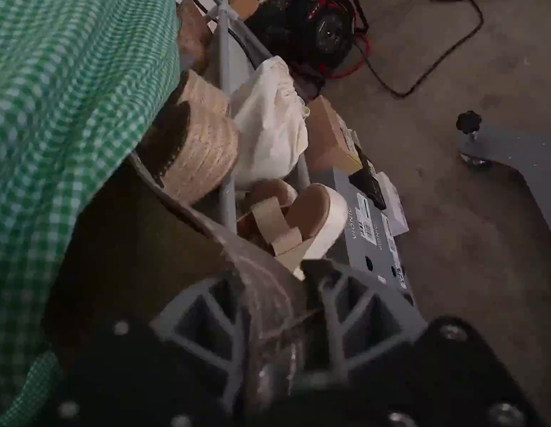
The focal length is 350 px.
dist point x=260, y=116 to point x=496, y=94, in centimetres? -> approximately 81 cm
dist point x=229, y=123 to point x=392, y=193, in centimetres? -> approximately 70 cm
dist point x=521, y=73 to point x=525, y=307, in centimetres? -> approximately 66 cm
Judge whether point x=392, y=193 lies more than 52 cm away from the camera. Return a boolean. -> true
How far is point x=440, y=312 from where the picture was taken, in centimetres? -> approximately 81 cm
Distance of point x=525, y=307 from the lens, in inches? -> approximately 28 in
